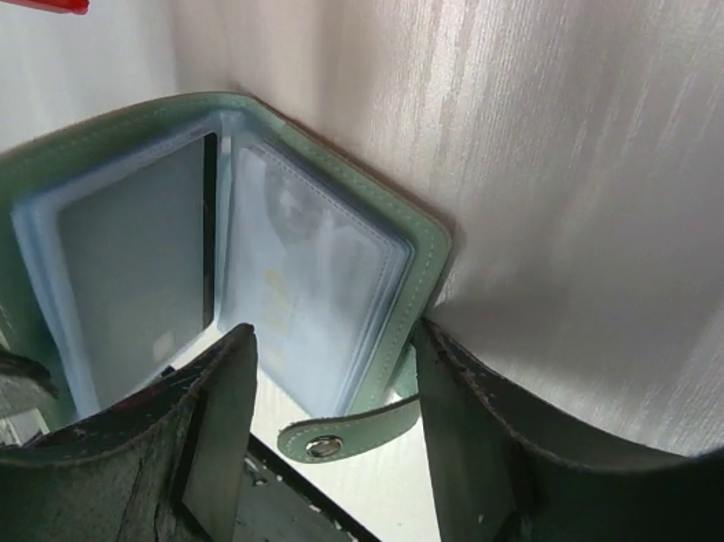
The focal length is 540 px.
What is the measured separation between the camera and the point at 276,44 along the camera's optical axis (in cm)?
14.2

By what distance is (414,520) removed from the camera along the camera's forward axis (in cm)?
19.8

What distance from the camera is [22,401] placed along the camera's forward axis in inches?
5.55

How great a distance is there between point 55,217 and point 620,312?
125 mm

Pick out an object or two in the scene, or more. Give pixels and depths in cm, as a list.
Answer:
- light blue sleeves (324, 257): 15.0 cm

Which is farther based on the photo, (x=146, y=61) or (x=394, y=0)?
(x=146, y=61)

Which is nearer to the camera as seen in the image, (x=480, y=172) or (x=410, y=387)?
(x=480, y=172)

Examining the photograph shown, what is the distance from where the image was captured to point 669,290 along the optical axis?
104 millimetres

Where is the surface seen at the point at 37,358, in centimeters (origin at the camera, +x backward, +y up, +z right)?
(-14.2, -2.4, -8.7)

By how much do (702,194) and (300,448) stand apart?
0.354 feet

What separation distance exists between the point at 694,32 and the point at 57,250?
0.443 feet

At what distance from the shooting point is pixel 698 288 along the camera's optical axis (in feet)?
0.329

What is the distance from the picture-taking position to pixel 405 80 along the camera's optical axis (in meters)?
0.121

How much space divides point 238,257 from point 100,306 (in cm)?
4.6

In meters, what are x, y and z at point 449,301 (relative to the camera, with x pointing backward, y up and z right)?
(-0.141, -0.008, 0.023)

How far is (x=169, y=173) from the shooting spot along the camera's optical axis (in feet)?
0.484

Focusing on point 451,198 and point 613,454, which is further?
point 451,198

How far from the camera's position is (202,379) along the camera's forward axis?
100 mm
